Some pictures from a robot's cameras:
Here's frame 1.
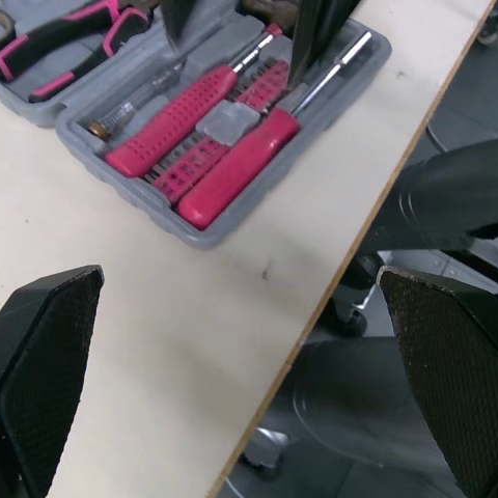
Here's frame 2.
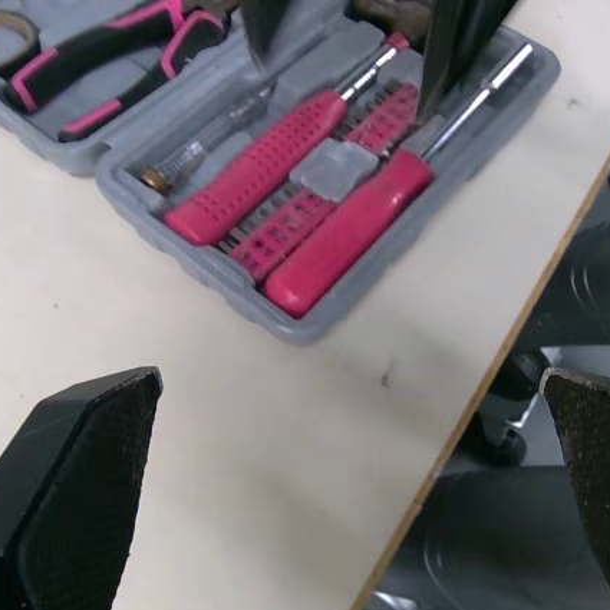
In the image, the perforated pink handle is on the left.
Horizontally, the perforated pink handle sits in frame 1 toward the left.
